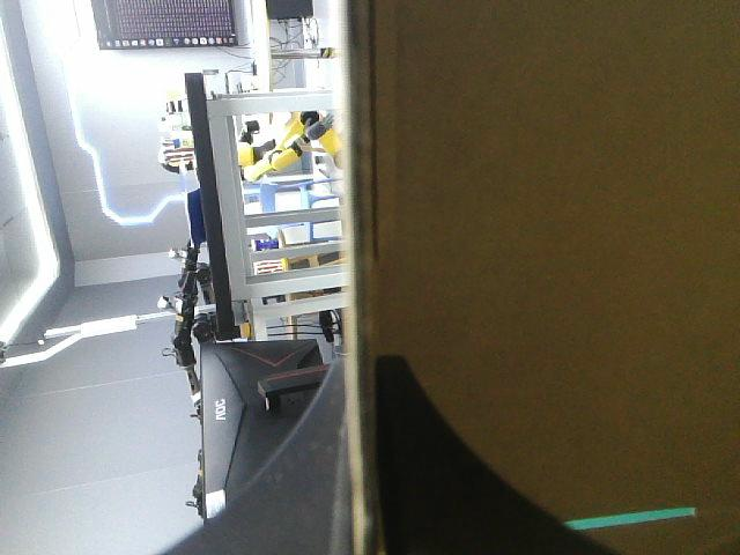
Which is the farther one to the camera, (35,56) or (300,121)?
(35,56)

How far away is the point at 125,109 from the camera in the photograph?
5.321m

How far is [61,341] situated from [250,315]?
939 millimetres

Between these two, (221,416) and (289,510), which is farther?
(221,416)

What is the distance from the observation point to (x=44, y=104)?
5.134m

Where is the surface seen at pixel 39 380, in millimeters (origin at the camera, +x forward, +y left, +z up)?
(4353, 2454, -995)

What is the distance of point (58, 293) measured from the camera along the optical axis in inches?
210.44

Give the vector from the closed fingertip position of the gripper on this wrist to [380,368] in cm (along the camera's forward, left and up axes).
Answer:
(-1.1, -0.1, 0.9)

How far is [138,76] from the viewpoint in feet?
17.294

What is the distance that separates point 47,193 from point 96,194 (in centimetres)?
39.9

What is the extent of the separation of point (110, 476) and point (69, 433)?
536mm

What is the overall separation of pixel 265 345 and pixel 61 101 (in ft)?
14.239

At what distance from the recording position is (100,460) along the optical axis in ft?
12.229

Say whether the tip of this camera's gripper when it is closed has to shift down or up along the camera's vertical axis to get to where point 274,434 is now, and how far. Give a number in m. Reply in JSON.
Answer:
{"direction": "down", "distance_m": 0.481}

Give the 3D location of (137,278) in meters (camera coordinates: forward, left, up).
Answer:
(5.704, 2.269, -0.288)

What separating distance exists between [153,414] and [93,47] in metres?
3.253

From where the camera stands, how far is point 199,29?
5288mm

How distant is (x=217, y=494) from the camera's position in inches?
56.32

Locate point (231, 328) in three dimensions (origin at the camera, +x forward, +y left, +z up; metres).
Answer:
(1.881, 0.440, -0.263)

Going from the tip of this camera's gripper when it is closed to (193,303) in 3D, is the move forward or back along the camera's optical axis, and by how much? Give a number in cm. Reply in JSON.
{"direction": "forward", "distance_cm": 188.5}

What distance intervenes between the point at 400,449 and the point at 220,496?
151.1 centimetres

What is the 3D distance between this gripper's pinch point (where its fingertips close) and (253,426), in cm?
157.9

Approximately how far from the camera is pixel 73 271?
559.5cm

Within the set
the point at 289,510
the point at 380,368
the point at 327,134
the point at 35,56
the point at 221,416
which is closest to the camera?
the point at 289,510

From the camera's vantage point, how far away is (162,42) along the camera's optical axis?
524.0 centimetres

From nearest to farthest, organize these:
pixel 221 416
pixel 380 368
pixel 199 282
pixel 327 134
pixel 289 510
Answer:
1. pixel 289 510
2. pixel 380 368
3. pixel 221 416
4. pixel 199 282
5. pixel 327 134
